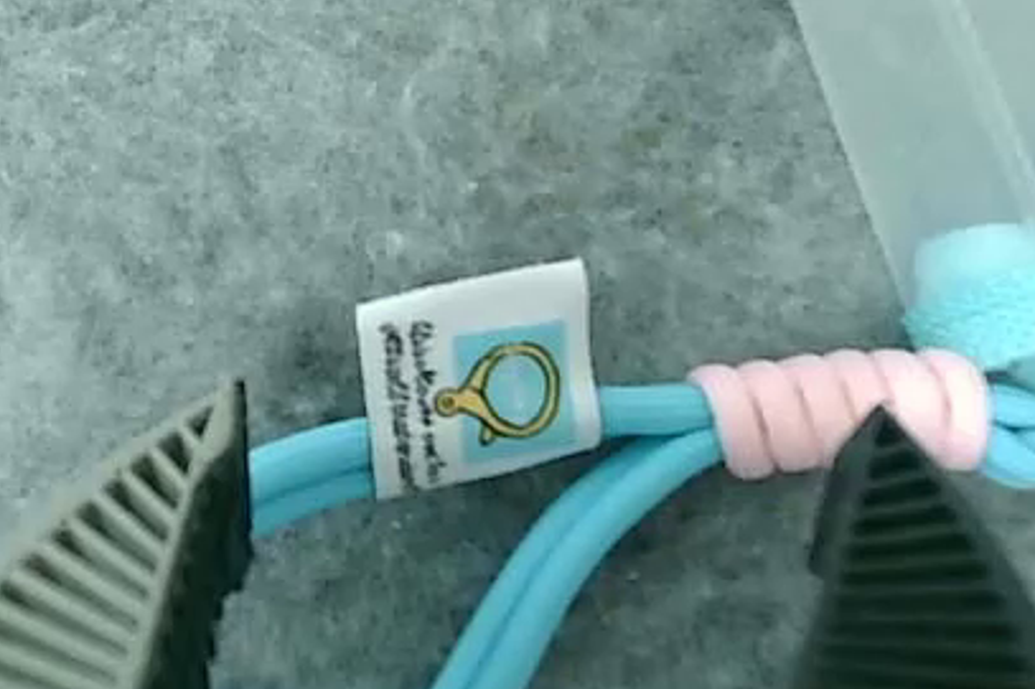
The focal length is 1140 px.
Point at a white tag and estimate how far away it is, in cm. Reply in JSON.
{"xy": [474, 364], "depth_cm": 13.4}
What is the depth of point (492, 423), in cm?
13.4
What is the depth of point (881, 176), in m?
0.157
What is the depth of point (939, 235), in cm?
15.4
